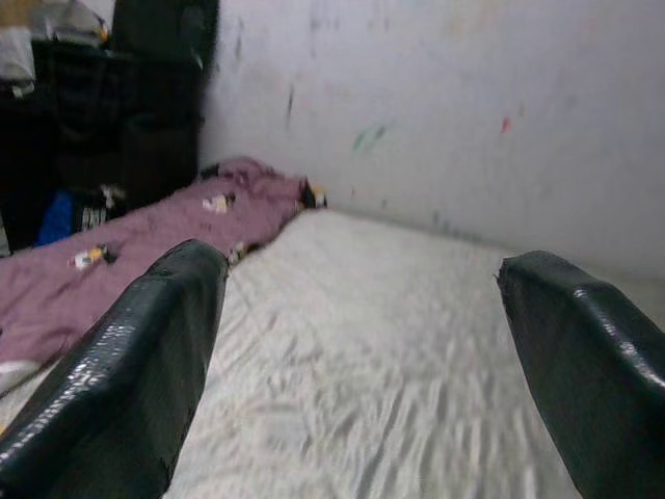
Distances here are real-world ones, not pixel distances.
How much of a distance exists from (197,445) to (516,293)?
1.867 feet

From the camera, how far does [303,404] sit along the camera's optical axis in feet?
2.101

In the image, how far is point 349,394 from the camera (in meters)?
0.671

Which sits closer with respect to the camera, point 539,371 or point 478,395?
point 539,371

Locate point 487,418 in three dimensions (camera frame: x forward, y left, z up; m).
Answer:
(0.656, -0.244, -0.269)

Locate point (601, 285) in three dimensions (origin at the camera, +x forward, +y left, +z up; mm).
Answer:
(74, -48, -7)

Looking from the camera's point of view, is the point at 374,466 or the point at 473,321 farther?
the point at 473,321

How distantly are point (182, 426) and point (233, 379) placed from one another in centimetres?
63.7

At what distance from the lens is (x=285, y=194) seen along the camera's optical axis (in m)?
1.406

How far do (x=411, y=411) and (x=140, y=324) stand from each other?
65.6cm

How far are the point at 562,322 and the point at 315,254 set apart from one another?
106.7 cm

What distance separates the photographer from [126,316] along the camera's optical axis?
63mm

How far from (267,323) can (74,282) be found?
40.6 centimetres

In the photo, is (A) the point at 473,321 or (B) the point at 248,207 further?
(B) the point at 248,207

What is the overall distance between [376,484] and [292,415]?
0.155 m

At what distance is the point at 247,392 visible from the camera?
0.654 metres

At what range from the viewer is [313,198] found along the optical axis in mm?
1454

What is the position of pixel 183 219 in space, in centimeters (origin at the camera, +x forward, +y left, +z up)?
(118.9, 41.7, 7.3)

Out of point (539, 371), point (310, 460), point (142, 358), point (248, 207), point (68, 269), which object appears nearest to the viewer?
point (142, 358)

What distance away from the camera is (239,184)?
1463mm

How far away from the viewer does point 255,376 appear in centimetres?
68.7

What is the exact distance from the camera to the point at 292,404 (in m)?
0.638

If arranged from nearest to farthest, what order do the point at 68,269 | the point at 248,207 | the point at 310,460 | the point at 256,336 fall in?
1. the point at 310,460
2. the point at 256,336
3. the point at 68,269
4. the point at 248,207
